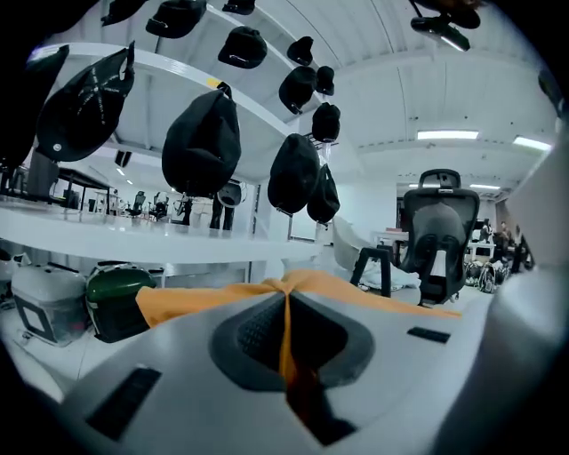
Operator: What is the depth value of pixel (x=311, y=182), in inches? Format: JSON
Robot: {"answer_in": 15}
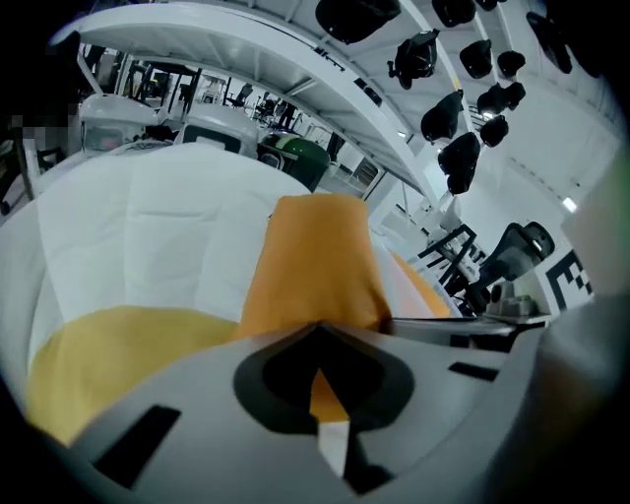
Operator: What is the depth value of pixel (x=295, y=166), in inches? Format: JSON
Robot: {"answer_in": 24}
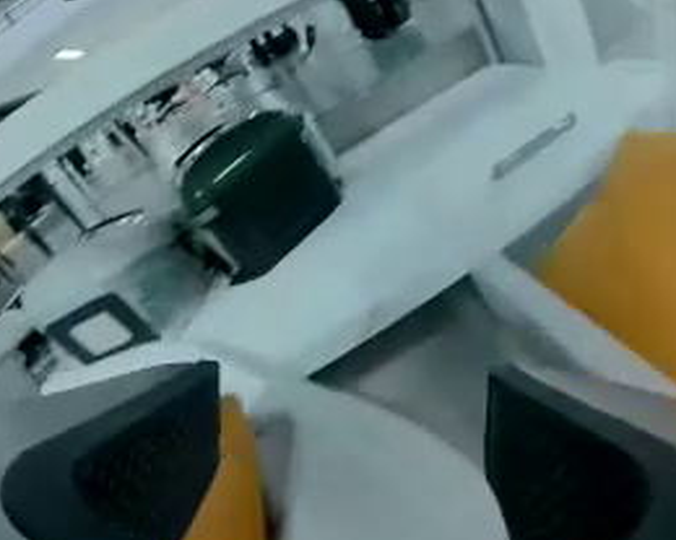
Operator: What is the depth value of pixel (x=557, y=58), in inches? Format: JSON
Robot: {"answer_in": 35}
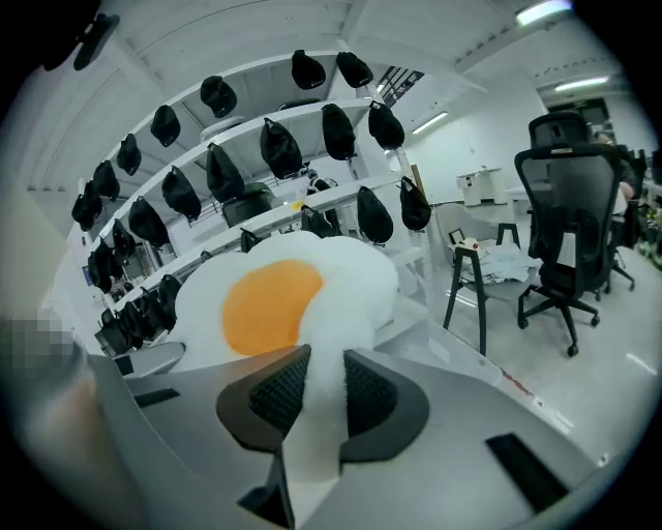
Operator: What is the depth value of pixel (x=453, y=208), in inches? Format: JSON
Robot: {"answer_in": 30}
